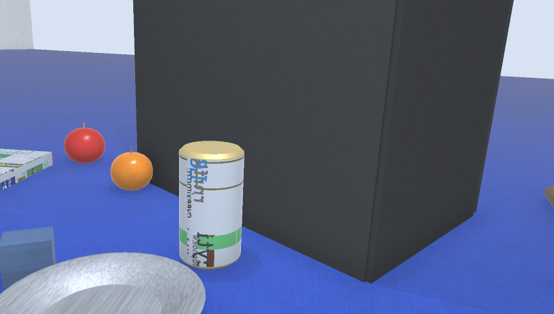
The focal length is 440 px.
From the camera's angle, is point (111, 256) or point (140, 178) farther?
point (140, 178)

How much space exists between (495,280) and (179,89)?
1.484 ft

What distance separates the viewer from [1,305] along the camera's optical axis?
348 millimetres

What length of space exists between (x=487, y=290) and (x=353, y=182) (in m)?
0.174

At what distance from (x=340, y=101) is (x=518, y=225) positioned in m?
0.363

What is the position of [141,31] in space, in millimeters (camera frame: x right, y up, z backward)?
(-202, 188, -656)

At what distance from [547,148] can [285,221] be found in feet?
3.098

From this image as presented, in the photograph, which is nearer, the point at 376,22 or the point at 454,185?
the point at 376,22

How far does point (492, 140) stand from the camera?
1214mm

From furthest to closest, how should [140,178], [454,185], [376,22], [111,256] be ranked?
[140,178] > [454,185] > [111,256] > [376,22]

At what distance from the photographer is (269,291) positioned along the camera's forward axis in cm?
41.7

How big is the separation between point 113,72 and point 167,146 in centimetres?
228.6

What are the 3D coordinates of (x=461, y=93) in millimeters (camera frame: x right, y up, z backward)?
(214, 73, -510)

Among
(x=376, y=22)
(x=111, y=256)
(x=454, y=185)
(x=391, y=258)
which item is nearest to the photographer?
(x=376, y=22)

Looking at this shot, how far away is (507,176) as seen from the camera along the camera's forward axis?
0.860 m

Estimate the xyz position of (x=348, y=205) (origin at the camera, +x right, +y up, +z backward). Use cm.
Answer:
(7.2, -4.9, -44.1)

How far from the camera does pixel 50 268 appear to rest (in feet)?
1.321

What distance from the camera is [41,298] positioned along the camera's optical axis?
372mm

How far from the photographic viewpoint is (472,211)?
632mm

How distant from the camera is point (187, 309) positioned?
35.9cm

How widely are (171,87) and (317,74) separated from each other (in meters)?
0.262

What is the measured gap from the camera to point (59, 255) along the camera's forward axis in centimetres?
46.3

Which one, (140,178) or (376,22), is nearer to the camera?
(376,22)
